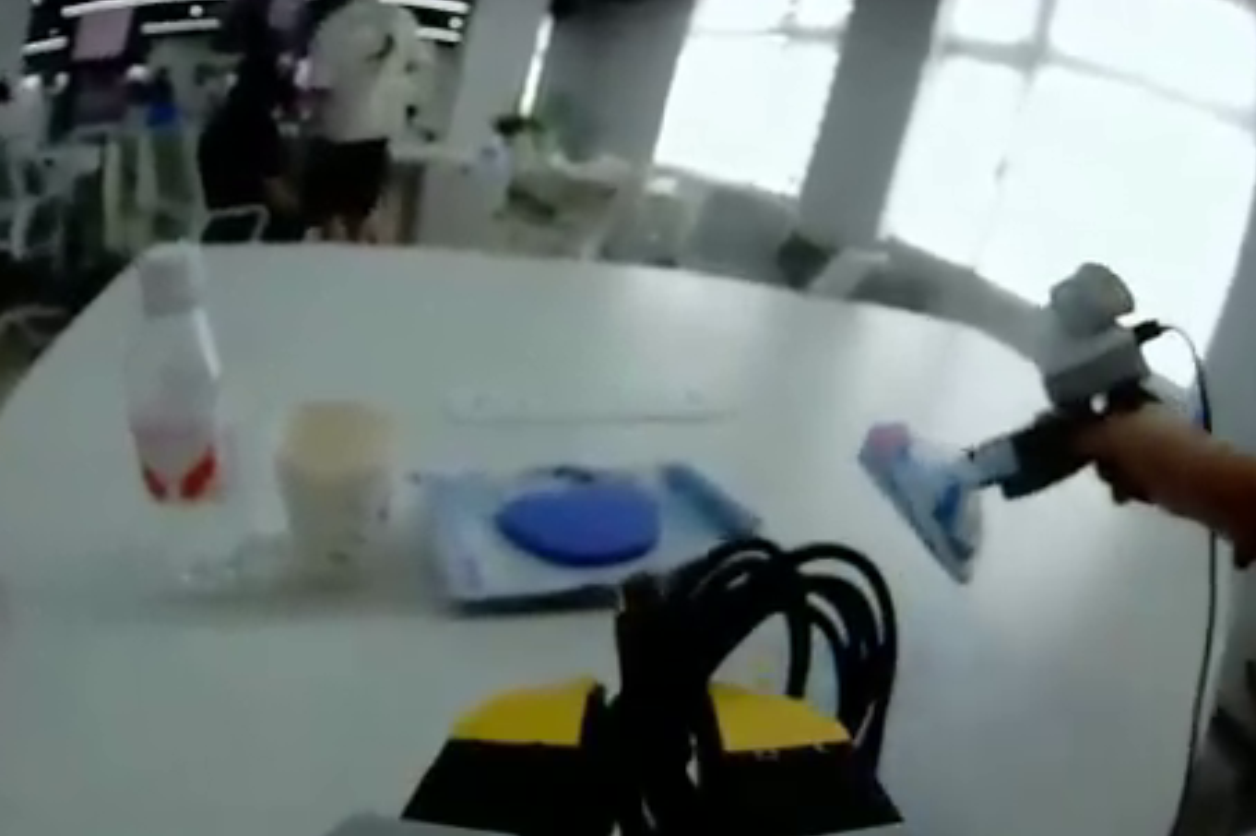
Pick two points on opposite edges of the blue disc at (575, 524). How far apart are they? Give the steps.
Physical size ≈ 10.3 cm
Edge pixels: (499, 524), (657, 524)
Apparent size = 657 - 499 = 158 px
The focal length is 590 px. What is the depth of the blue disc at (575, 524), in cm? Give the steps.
Distance = focal length * physical size / apparent size = 590 * 10.3 / 158 = 38.5 cm
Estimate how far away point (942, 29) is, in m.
2.123
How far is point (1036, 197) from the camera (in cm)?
195.2
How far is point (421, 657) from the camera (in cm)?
25.8
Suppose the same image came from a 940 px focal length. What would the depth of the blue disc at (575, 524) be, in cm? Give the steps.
Distance = focal length * physical size / apparent size = 940 * 10.3 / 158 = 61.3 cm
